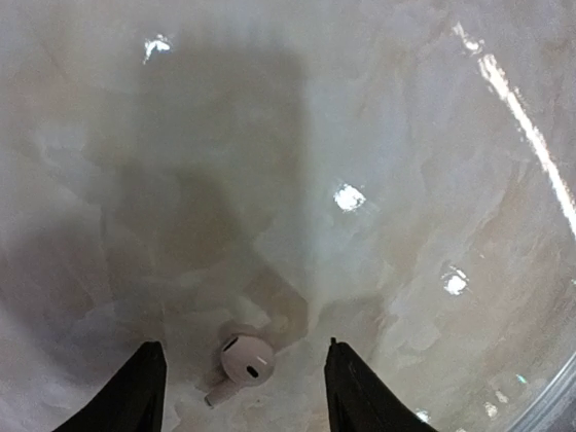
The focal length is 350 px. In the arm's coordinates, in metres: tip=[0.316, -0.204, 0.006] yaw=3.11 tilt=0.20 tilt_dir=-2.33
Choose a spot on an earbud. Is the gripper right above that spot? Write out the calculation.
Earbud: at (245, 357)
Where the gripper would land: (244, 354)
Gap right in the picture ≈ 0.000 m
Gap up in the picture ≈ -0.002 m
Picture right, in the arm's axes = (cos(yaw), sin(yaw)) = (cos(3.11), sin(3.11)) = (-1.000, 0.032)
Picture up, in the arm's axes = (-sin(yaw), cos(yaw)) = (-0.032, -1.000)
Move = gap right × picture right + gap up × picture up = 0.000 × (-1.000, 0.032) + (-0.002) × (-0.032, -1.000) = (0.000, 0.002) m
Goal = tip + move = (0.316, -0.204) + (0.000, 0.002) = (0.316, -0.202) m
Length of the move = √(0.000² + 0.002²) = 0.002 m
Lined up (within 0.02 m)? 0.002 < 0.02, so yes
